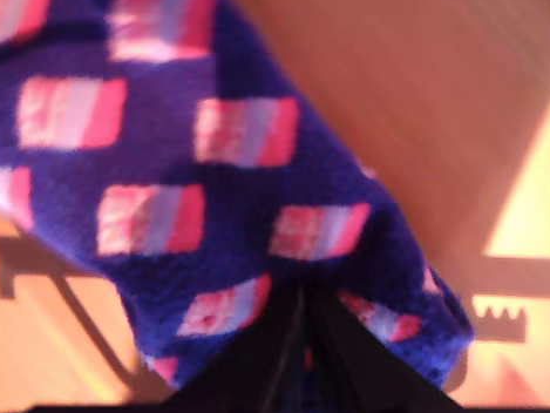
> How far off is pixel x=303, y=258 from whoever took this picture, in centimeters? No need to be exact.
13 cm
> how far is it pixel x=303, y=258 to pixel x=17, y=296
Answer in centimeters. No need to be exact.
9 cm
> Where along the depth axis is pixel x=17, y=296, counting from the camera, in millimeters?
157 mm
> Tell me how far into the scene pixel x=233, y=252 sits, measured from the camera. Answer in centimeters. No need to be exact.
13 cm
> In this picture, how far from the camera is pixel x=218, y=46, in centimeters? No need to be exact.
13 cm
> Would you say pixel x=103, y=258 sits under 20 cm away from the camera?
Yes
